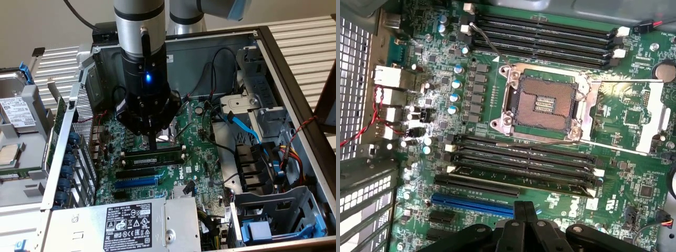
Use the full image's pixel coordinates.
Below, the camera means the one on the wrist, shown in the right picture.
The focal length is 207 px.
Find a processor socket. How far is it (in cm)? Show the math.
Pixel: (545, 102)
Edge pixels: (517, 100), (573, 108)
Size in the image = sqrt((573 - 517)^2 + (108 - 100)^2) = 57 px
Actual size: about 5.7 cm
Depth = focal length * actual size / size in the image = 207 * 5.7 / 57 = 20.7 cm
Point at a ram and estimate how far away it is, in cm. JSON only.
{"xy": [523, 178], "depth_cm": 21.0}
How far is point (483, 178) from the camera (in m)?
0.190
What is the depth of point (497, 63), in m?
0.214
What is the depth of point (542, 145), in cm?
21.6
